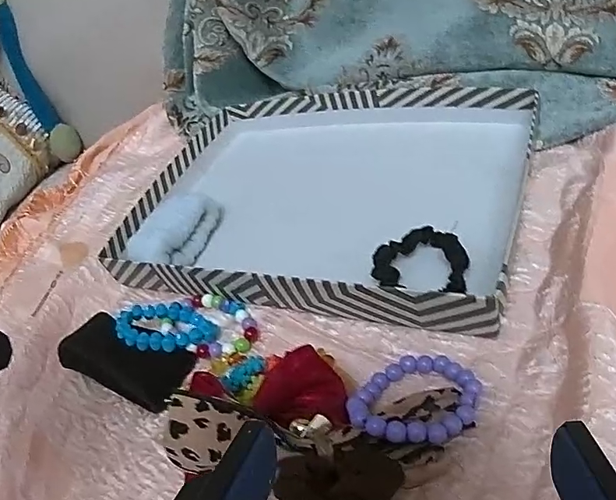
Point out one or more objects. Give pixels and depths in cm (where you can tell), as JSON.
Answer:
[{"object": "purple bead bracelet", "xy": [414, 401]}, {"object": "red scrunchie", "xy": [309, 382], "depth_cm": 22.9}, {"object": "leopard-print hair tie", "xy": [204, 432]}]

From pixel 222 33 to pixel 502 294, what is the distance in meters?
0.46

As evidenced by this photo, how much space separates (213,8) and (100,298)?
345 millimetres

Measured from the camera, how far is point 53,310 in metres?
0.38

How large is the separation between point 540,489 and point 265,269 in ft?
0.78

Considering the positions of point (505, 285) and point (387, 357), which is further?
point (387, 357)

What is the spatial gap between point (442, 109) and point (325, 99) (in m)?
0.12

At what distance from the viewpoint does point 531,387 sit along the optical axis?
0.21m

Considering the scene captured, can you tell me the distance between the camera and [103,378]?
0.30m

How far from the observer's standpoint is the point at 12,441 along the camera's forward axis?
1.008 feet

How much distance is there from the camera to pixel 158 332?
319 millimetres

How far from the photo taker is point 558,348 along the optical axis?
21.6cm

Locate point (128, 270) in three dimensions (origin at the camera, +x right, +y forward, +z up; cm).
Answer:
(-14.8, 37.4, -1.3)

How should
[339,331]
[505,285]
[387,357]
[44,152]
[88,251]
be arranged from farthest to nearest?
[44,152] → [88,251] → [339,331] → [387,357] → [505,285]

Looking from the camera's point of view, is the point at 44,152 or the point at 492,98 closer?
the point at 492,98

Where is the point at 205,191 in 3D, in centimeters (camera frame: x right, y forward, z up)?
(-10.1, 46.6, 5.8)

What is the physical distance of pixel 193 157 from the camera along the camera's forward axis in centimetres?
48.3

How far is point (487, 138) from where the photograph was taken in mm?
375
